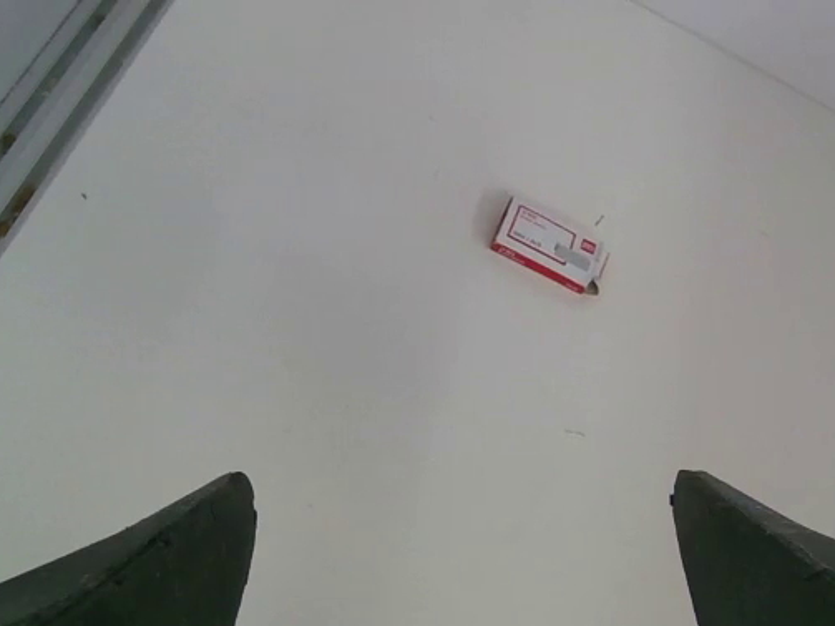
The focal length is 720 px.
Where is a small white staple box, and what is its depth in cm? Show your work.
Location: (543, 241)
Endpoints: (501, 220), (603, 271)
Size in pixels = √((603 - 501)² + (271 - 220)²) = 114 px
Actual size ≈ 7.4 cm
Depth = focal length × actual size / size in pixels = 720 × 7.4 / 114 = 46.7 cm
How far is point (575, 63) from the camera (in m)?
0.55
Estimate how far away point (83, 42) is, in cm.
43.5
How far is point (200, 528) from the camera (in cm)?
11.9
